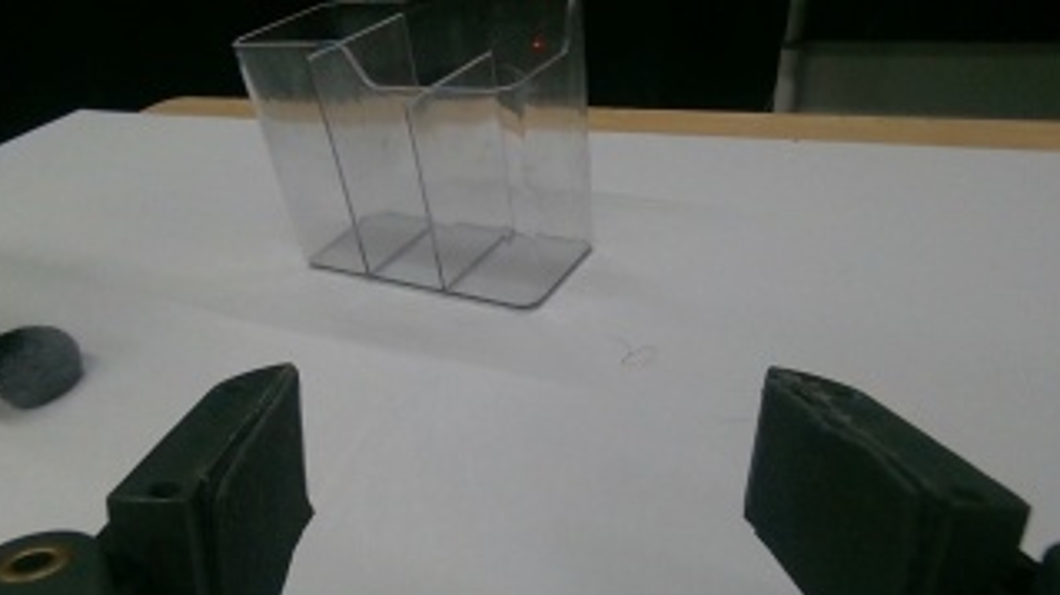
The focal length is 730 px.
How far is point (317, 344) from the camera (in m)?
0.29
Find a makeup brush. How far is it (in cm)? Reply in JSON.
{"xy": [24, 357], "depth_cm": 28.0}
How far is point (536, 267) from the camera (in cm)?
27.2
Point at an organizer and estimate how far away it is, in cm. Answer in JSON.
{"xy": [417, 94], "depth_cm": 24.8}
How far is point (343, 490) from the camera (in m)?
0.22
